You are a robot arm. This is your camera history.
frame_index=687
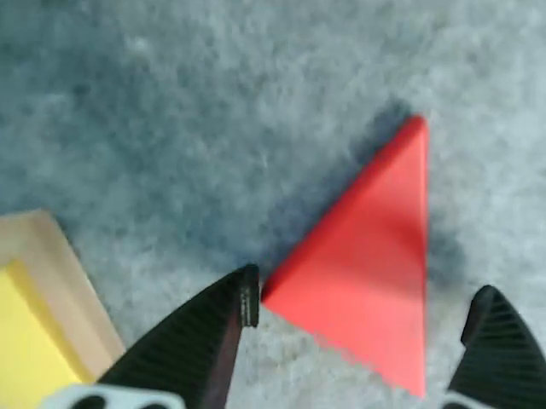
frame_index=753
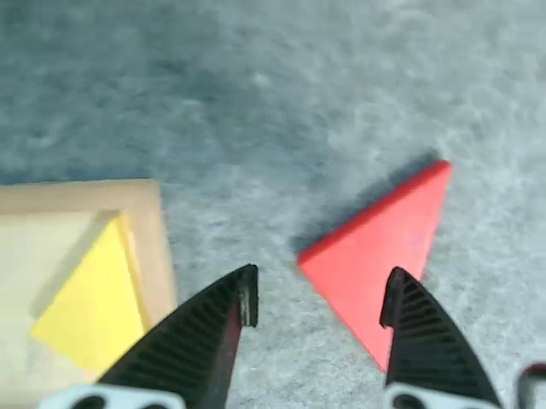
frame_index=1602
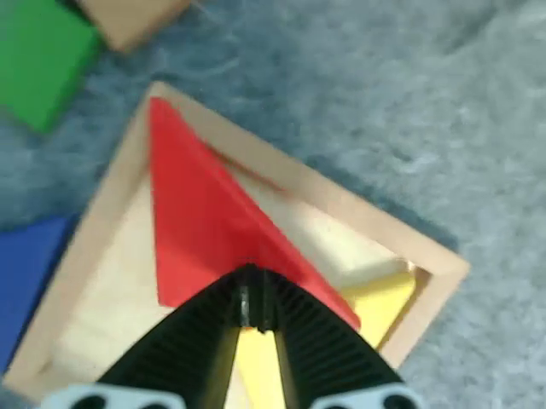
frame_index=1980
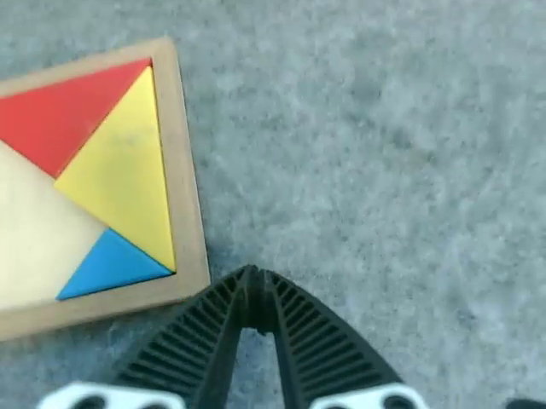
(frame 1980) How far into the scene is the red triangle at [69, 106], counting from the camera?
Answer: 171 mm
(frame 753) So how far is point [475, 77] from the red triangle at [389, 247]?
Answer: 68 mm
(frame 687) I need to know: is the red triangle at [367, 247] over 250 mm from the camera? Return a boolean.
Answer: False
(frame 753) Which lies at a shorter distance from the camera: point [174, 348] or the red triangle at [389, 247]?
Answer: Point [174, 348]
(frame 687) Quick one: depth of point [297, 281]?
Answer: 114 mm
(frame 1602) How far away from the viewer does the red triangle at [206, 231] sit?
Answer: 123 mm
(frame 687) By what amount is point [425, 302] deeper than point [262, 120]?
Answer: 23 mm
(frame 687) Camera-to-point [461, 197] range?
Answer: 107 mm
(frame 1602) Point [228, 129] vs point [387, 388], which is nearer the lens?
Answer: Point [387, 388]
